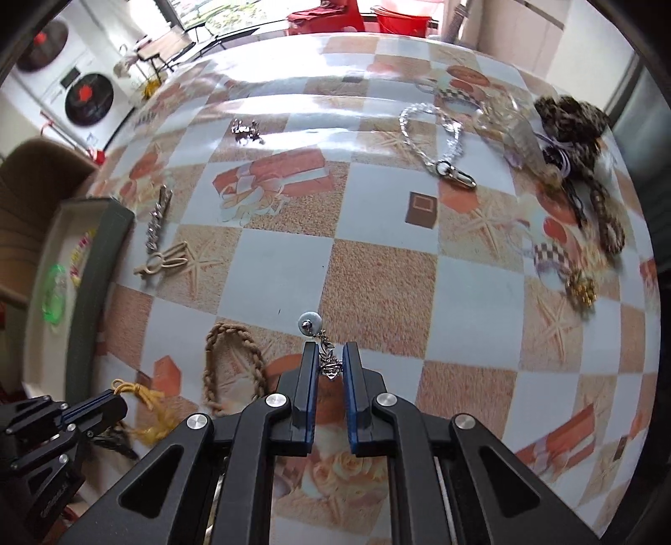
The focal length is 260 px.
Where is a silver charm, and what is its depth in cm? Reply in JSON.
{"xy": [310, 322], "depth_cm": 13.5}
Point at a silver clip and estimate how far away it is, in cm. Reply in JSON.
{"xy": [446, 169], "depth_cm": 16.0}
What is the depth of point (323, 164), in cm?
17.8
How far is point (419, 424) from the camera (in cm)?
6.5
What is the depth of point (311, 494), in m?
0.121
